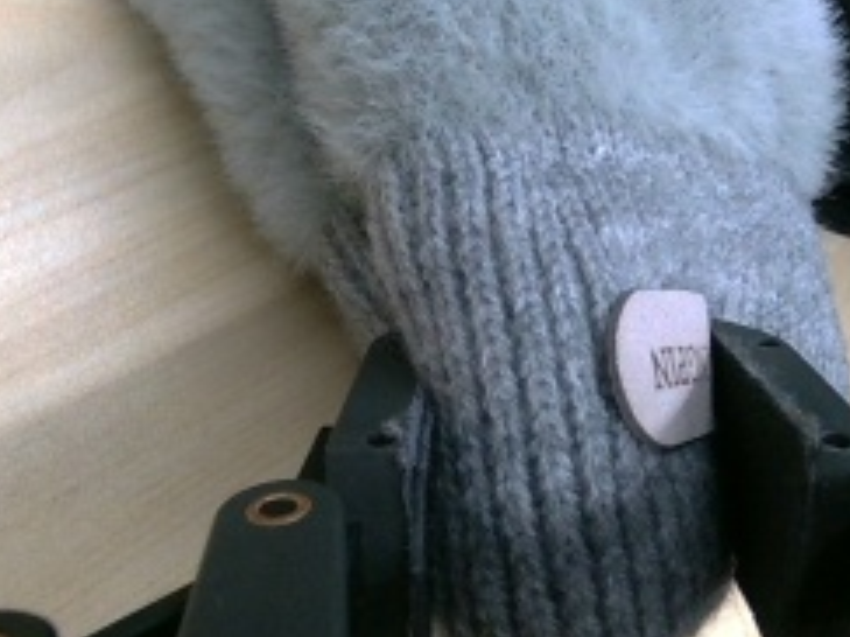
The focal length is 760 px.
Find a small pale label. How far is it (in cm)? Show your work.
Position in the image: (666, 369)
Opposite edges: (661, 292), (661, 446)
Span in pixels = 446 - 292 = 154 px
Actual span ≈ 1.9 cm
Distance from the camera = focal length * actual span / span in pixels = 760 * 1.9 / 154 = 9.4 cm
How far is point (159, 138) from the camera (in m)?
0.13
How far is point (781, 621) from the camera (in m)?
0.08
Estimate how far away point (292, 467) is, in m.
0.12
